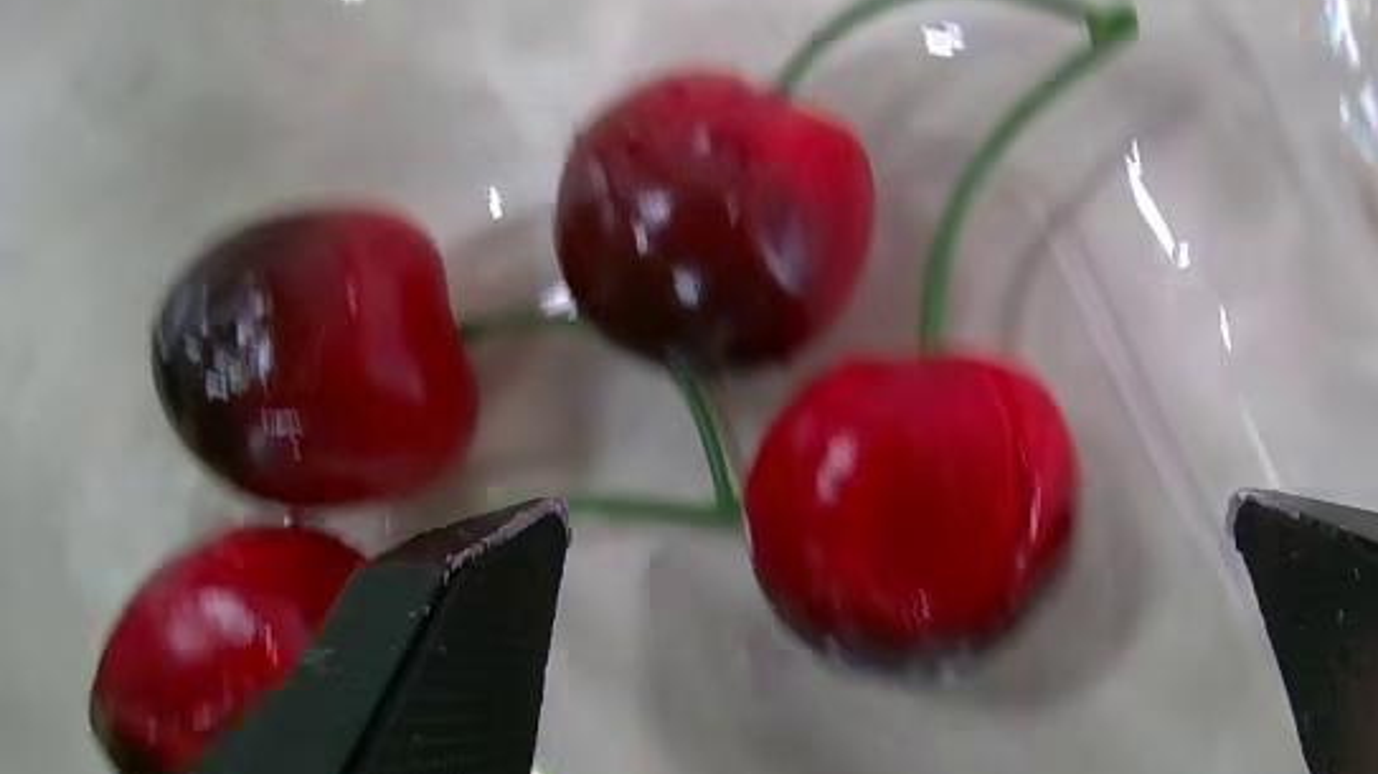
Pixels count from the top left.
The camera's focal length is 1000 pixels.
The cherries is approximately 0.031 meters in width.
The cherries sits 0.094 meters from the camera.
The 3D distance between the green stem and the cherries comes to 0.029 meters.
